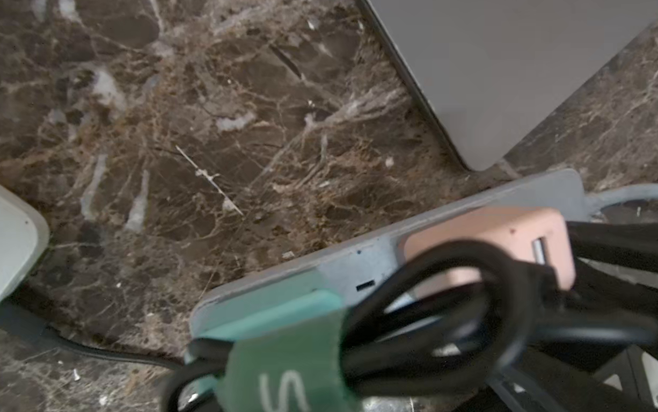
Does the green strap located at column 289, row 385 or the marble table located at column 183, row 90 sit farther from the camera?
The marble table
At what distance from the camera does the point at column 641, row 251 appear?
10.5cm
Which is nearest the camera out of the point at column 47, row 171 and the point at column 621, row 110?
The point at column 47, row 171
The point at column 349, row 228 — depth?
16.5cm
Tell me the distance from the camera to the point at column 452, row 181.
17.4cm
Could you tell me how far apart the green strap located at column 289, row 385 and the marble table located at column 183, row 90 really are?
13.1cm
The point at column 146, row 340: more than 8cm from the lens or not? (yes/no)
Yes
